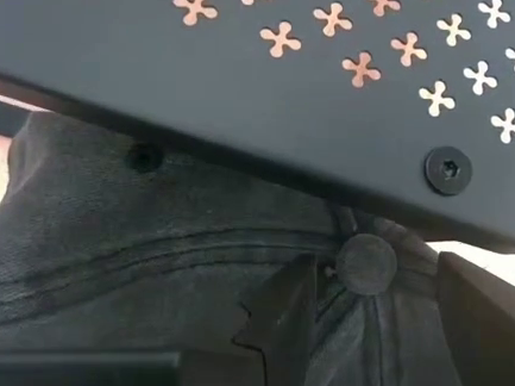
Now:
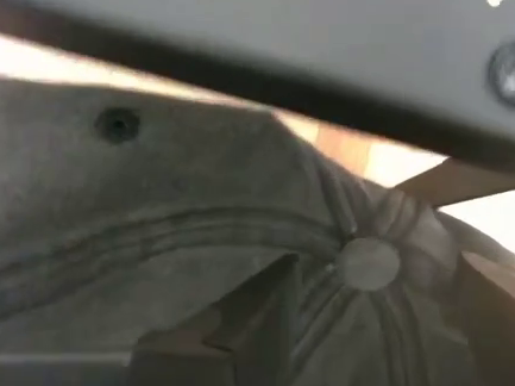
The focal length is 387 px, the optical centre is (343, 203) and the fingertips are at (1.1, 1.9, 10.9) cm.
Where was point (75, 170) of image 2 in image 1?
[111, 193]
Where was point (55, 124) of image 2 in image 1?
[96, 155]
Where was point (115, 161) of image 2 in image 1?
[143, 187]
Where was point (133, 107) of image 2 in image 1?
[157, 143]
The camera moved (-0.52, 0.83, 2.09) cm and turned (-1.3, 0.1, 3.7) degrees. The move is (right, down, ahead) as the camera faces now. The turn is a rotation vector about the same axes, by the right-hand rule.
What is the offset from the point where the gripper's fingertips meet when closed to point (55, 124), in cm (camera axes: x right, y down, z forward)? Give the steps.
Match in image 1: (96, 155)
Lens distortion: small
With the camera's turn undone = (96, 155) rotated by (1.3, -0.1, -3.7) degrees = (92, 162)
Shift in y = 162 - 124 = 38 px
Pixels from centre = 162 - 203 = -41 px
Depth = (focal length * move down - pixels from centre * move ahead) / shift = (387 * 0.83 - (-41) * 2.09) / 38 = (321.21 - (-85.69)) / 38 = 406.9 / 38 = 10.7 cm
Right of the camera = (x - centre x) * depth / focal length = (55 - 343) * 10.7 / 387 = -8.0 cm
Down from the camera = (y - centre y) * depth / focal length = (124 - 203) * 10.7 / 387 = -2.2 cm
From the fingertips = (right, down, depth) - fingertips = (-8.0, -2.2, 10.7) - (1.1, 1.9, 10.9) = (-9.1, -4.1, -0.2) cm
If I closed now, would that point be between the fingertips? no
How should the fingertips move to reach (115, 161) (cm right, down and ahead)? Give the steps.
Match in image 1: (143, 187)
Lens distortion: small
With the camera's turn undone = (143, 187) rotated by (1.3, -0.1, -3.7) degrees = (141, 191)
Shift in y = 191 - 161 = 30 px
Pixels from centre = 191 - 203 = -12 px
Depth = (focal length * move down - pixels from centre * move ahead) / shift = (387 * 0.83 - (-12) * 2.09) / 30 = (321.21 - (-25.08)) / 30 = 346.29 / 30 = 11.5 cm
Right of the camera = (x - centre x) * depth / focal length = (115 - 343) * 11.5 / 387 = -6.8 cm
Down from the camera = (y - centre y) * depth / focal length = (161 - 203) * 11.5 / 387 = -1.2 cm
From the fingertips = (right, down, depth) - fingertips = (-6.8, -1.2, 11.5) - (1.1, 1.9, 10.9) = (-7.9, -3.1, 0.6) cm
If I closed now, would that point be between the fingertips? no
